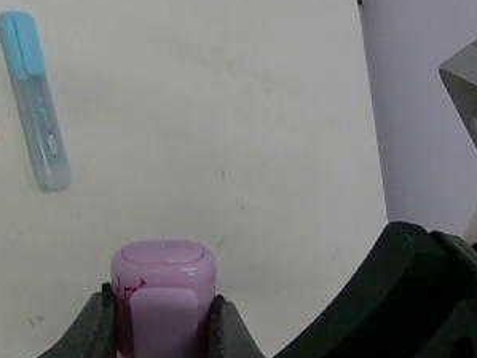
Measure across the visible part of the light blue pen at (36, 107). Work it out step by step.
Real size ≈ 11.8 cm
Endpoints: (12, 11), (57, 190)
Size in pixels = √((57 - 12)² + (190 - 11)²) = 185 px
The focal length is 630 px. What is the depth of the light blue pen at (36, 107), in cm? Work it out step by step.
Depth = focal length × real size / size in pixels = 630 × 11.8 / 185 = 40.2 cm
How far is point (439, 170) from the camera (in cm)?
76.3
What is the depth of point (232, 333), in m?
0.119
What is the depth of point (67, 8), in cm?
45.1
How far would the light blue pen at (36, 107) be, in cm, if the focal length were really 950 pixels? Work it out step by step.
Depth = focal length × real size / size in pixels = 950 × 11.8 / 185 = 60.6 cm
